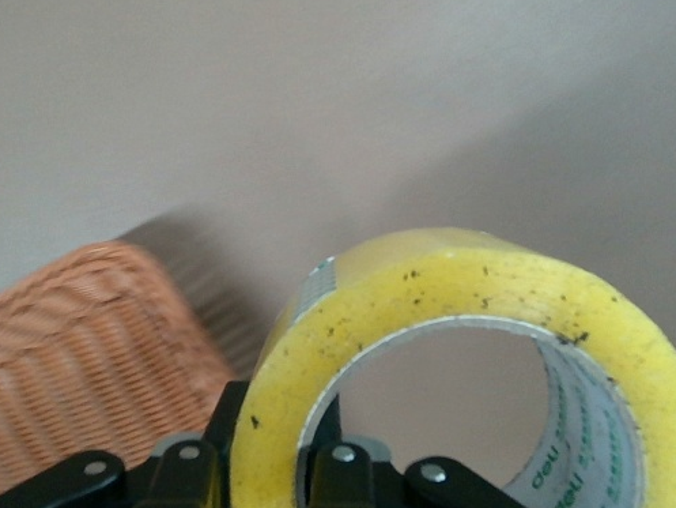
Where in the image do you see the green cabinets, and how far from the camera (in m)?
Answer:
This photo doesn't show any green cabinets.
Say how far the spot at (33, 194) is from the spot at (454, 258). Use m.
Answer:
0.34m
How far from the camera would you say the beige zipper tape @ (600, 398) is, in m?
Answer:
I don't see any beige zipper tape in this image.
distance from camera to the tape @ (472, 379), in m?
Answer:
0.39m
I want to know how far the spot at (275, 362) is from the spot at (369, 490). Use m.
Answer:
0.03m
